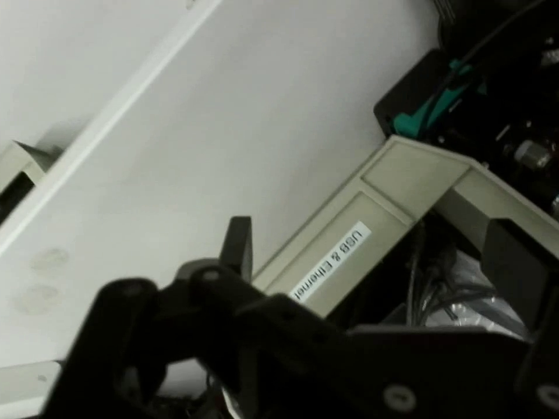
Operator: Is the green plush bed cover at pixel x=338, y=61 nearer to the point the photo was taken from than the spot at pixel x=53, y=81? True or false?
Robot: green plush bed cover not found
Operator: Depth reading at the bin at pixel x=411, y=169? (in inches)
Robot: 10.4
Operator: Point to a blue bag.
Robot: no blue bag in view
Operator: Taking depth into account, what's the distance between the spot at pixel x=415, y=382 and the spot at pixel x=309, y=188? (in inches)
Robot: 10.2
